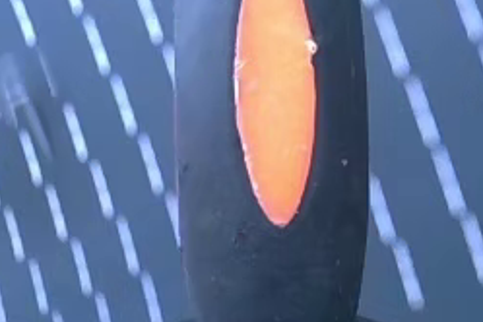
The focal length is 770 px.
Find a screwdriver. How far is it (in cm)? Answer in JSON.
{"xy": [272, 173], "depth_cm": 8.2}
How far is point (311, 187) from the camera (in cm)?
8.2
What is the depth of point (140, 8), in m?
0.20
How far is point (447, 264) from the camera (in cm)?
18.5
